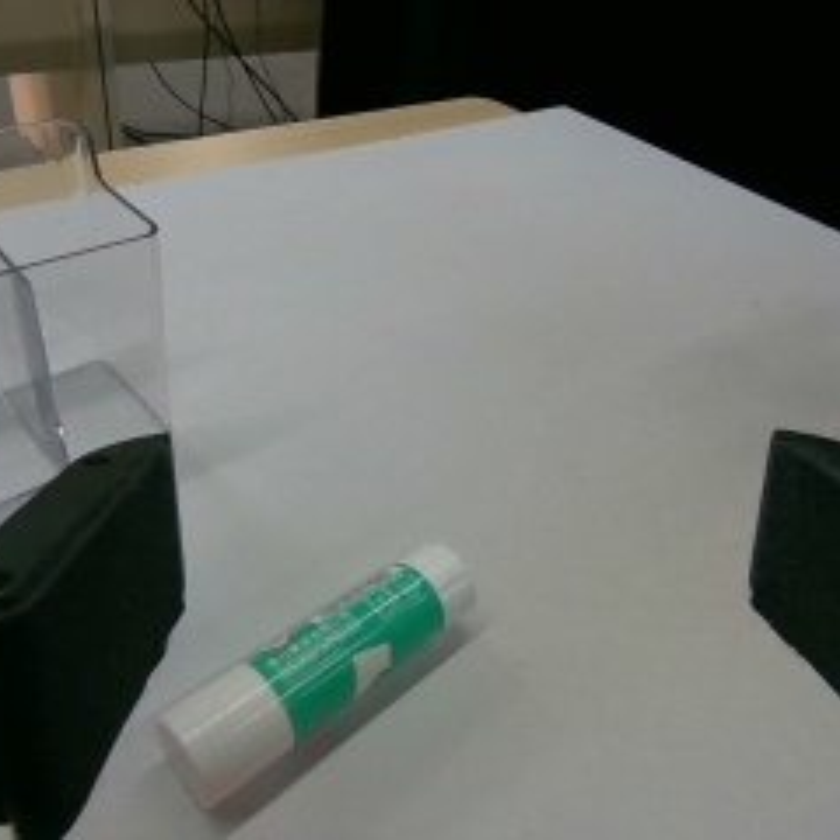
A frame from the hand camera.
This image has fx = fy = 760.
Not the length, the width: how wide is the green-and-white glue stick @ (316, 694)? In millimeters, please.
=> 26 millimeters
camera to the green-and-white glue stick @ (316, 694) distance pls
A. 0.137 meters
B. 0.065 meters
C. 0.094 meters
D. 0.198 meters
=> D.
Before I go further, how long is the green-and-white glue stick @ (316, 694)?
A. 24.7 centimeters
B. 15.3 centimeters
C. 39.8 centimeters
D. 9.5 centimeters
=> D.
